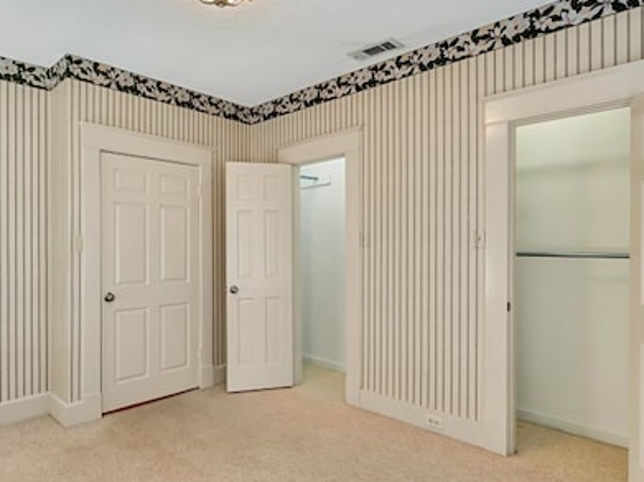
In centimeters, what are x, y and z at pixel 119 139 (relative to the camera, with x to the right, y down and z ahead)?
(-159, -80, 323)

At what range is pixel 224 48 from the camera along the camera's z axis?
2997mm

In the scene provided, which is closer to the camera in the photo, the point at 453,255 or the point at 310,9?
the point at 310,9

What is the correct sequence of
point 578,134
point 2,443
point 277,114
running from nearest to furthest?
point 2,443 < point 578,134 < point 277,114

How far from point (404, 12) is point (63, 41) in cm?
220

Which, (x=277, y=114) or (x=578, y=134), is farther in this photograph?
(x=277, y=114)

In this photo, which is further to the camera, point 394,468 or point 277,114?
point 277,114

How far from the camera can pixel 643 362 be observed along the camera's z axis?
2.33 m

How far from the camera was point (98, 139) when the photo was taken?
122 inches

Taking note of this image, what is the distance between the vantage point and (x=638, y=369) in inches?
92.7

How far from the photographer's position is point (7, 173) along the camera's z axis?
294cm

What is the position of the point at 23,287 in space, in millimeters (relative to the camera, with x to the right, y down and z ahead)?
(-2261, 348, 3000)

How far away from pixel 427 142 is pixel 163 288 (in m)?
2.37

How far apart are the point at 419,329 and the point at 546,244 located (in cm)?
113

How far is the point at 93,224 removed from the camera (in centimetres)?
308

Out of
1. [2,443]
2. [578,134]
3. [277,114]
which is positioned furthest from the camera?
[277,114]

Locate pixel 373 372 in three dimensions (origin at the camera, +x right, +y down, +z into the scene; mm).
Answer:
(364, 1018, 3445)

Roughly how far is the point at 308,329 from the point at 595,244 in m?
2.83

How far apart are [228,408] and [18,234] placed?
2.09 metres

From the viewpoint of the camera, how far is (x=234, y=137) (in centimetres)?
422

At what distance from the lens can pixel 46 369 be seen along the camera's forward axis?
310 centimetres

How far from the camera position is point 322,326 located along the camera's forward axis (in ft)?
16.1

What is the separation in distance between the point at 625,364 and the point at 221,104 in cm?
368
